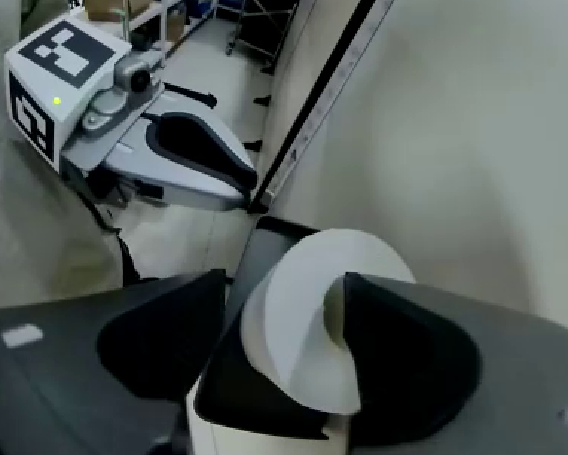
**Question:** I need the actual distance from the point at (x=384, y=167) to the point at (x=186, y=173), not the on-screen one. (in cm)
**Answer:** approximately 20.5 centimeters

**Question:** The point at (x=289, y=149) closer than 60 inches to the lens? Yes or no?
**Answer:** yes

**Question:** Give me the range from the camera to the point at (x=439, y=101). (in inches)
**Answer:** approximately 6.2 inches

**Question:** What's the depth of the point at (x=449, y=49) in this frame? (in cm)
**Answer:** approximately 14.0 centimeters

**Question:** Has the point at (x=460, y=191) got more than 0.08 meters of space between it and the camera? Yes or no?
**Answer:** yes

